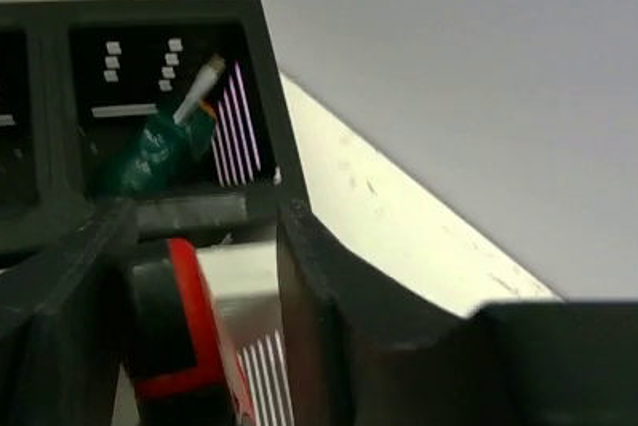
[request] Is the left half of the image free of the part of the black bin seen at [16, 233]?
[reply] no
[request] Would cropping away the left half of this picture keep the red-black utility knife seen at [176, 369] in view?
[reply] no
